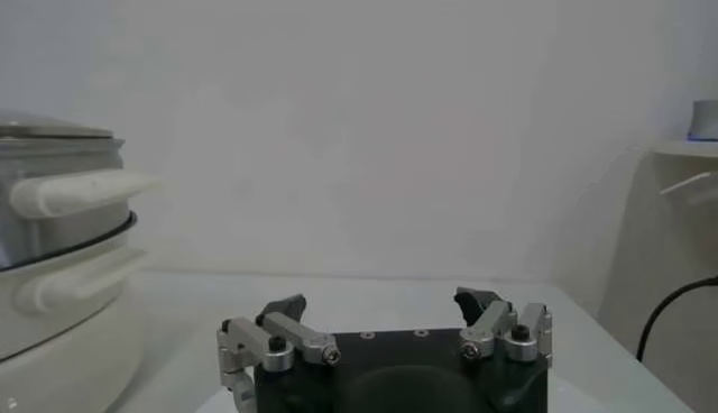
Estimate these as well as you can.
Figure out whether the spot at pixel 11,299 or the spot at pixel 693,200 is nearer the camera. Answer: spot at pixel 11,299
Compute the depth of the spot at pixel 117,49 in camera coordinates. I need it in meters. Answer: 0.54
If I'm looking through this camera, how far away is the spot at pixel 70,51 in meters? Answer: 0.55
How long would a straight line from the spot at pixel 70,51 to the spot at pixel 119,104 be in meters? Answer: 0.10
